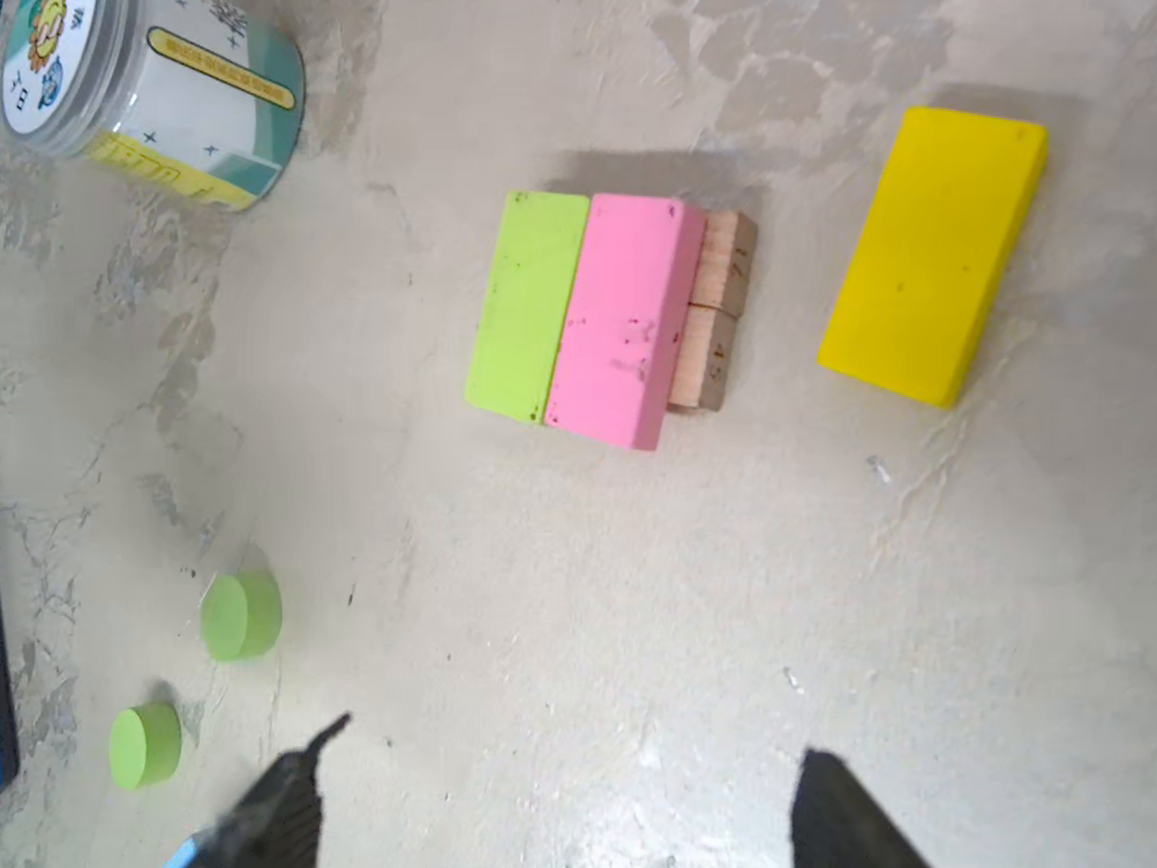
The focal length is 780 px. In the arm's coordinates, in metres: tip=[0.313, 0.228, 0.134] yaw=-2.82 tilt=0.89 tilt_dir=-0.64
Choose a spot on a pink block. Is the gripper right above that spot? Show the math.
Pink block: pixel (610, 368)
Going straight down, the gripper lands at: (830, 677)
Offset right in the image ≈ -0.041 m
Offset up in the image ≈ 0.072 m
Image right, in the arm's axes = (cos(yaw), sin(yaw)) = (cos(-2.82), sin(-2.82)) = (-0.949, -0.316)
Image up, in the arm's axes = (-sin(yaw), cos(yaw)) = (0.316, -0.949)
Move = offset right × image right + offset up × image up = -0.041 × (-0.949, -0.316) + 0.072 × (0.316, -0.949) = (0.062, -0.055) m
New position = tip + move = (0.313, 0.228) + (0.062, -0.055) = (0.375, 0.173) m
Distance to move = √(0.062² + (-0.055)²) = 0.083 m
Lined up (within 0.02 m)? 0.083 ≥ 0.02, so no
